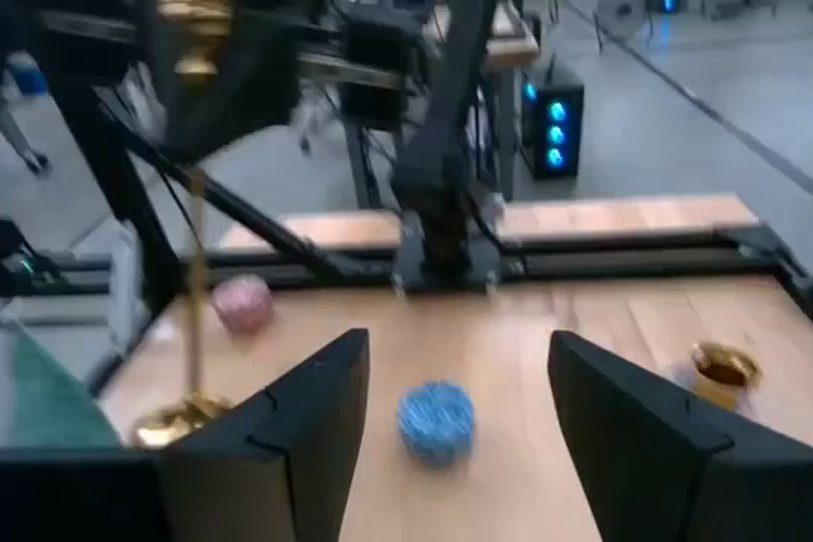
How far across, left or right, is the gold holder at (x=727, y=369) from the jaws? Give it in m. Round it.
right: 0.15

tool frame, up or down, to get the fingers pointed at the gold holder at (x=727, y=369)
down

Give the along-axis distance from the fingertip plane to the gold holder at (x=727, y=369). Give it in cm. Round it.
12

